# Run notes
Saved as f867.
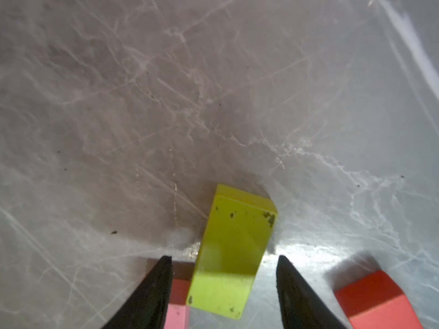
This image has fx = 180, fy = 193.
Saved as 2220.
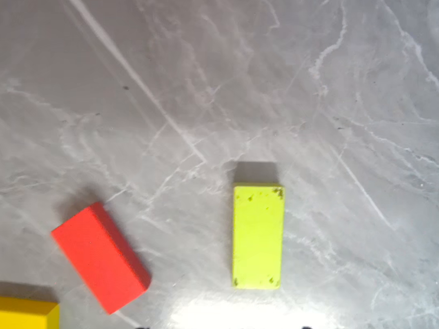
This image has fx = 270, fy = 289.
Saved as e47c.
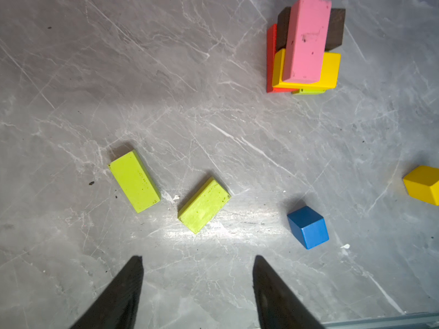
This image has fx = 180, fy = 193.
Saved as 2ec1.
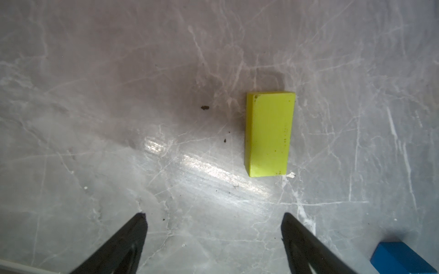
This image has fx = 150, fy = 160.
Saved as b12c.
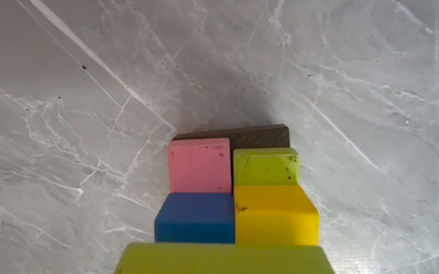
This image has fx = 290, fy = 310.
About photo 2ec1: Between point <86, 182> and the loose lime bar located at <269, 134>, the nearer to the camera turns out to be the loose lime bar located at <269, 134>.
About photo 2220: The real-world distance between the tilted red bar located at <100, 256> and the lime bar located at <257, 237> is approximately 10 cm.
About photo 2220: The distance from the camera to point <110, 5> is 17 cm.
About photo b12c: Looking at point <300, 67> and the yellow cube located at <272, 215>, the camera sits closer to the yellow cube located at <272, 215>.
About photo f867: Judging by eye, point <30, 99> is 9 cm from the camera.
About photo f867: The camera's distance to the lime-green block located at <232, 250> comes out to 9 cm.
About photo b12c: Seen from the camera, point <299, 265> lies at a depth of 8 cm.
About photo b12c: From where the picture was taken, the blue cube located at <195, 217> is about 11 cm away.
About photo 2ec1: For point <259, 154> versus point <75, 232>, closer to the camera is point <259, 154>.
